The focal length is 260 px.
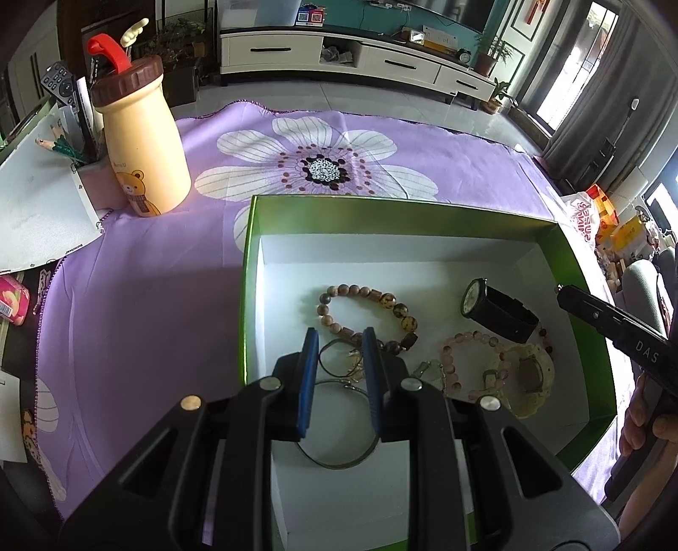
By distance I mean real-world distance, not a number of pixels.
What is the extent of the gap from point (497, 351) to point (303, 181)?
0.231 metres

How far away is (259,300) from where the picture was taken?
0.517ft

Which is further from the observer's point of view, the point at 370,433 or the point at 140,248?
the point at 140,248

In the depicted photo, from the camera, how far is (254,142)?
27.0 centimetres

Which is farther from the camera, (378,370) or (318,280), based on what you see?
(318,280)

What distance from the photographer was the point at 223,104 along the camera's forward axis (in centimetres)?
110.2

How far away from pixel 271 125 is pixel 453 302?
0.296 m

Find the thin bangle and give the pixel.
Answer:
(339, 424)

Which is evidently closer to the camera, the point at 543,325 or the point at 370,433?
the point at 370,433

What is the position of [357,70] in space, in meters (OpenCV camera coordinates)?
(0.114, -1.262, 1.309)

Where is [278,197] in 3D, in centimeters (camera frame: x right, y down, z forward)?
(-3.3, -3.9, 13.5)

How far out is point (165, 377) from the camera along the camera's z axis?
0.136 meters

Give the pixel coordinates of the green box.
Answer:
[568,254]

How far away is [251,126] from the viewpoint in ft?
0.939

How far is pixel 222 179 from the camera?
0.232 meters

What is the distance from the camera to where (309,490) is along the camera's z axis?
4.64 inches

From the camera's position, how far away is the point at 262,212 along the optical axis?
5.63 inches

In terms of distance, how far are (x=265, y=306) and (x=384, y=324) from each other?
8.5 centimetres

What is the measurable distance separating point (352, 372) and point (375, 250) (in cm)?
9.0
